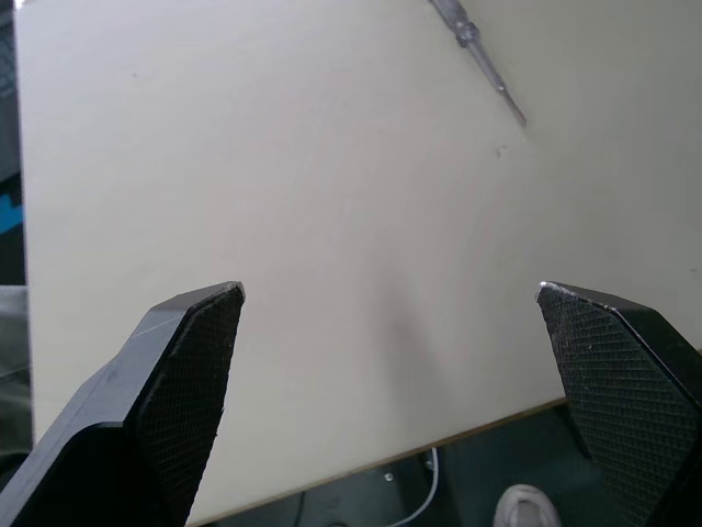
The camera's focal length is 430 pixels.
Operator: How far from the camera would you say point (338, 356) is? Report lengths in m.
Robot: Roughly 0.183m.
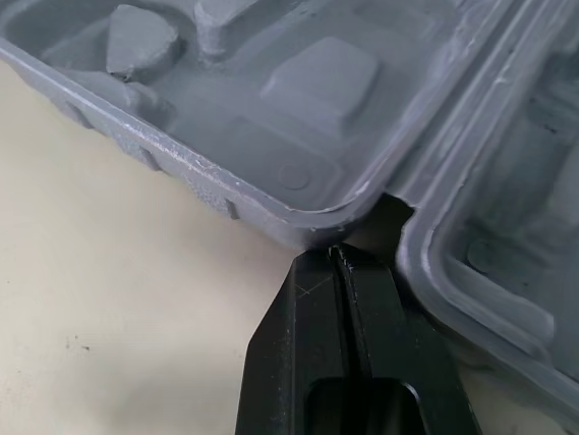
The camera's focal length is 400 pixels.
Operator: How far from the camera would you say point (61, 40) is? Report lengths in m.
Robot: Roughly 0.114m.
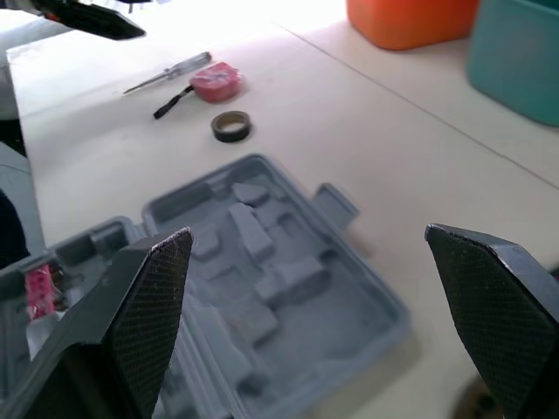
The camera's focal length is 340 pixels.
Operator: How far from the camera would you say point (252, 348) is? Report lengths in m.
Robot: Roughly 0.214m.
